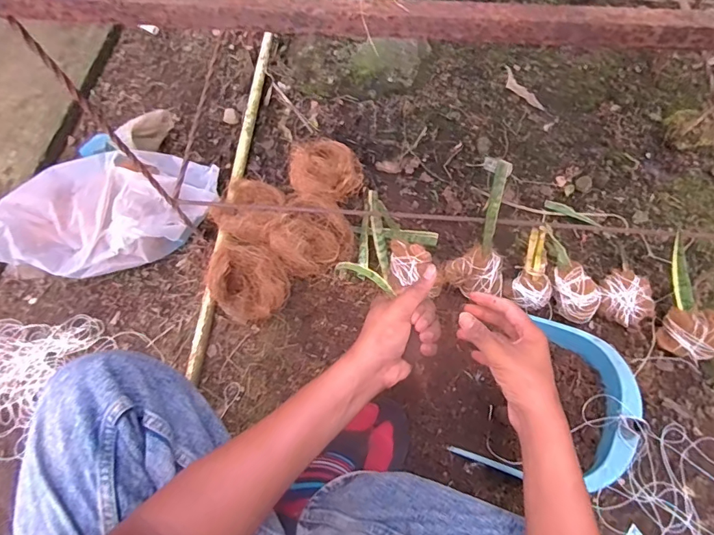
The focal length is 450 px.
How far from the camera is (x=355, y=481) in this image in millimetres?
573

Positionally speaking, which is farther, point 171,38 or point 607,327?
point 171,38

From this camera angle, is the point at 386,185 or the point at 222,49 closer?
the point at 386,185

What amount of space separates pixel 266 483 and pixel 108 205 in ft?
1.932

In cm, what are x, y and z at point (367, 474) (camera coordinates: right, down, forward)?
(1.5, 26.8, 58.2)

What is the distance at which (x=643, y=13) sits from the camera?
362 millimetres

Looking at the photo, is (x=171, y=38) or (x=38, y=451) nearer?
(x=38, y=451)

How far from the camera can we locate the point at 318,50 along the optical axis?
0.994 m

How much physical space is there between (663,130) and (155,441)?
3.418ft

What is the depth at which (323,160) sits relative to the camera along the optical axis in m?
0.821

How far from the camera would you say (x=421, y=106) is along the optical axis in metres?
0.963

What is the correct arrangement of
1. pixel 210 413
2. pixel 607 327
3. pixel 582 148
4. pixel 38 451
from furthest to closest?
pixel 582 148 → pixel 607 327 → pixel 210 413 → pixel 38 451

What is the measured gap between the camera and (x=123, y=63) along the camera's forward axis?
1.081 m

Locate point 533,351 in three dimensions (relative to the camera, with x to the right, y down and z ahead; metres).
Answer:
(0.182, 0.087, 0.451)

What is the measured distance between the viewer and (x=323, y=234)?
0.793 m

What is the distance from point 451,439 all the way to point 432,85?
0.732m

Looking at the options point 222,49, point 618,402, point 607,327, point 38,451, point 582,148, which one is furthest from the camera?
point 222,49

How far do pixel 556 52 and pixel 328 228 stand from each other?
2.265ft

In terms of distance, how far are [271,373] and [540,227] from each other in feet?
1.588

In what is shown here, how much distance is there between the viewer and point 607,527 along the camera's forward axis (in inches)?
25.03

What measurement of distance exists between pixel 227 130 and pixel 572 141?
28.16 inches

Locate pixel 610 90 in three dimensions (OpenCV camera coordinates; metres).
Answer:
(0.553, -0.385, 0.943)

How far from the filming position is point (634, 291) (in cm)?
71.4
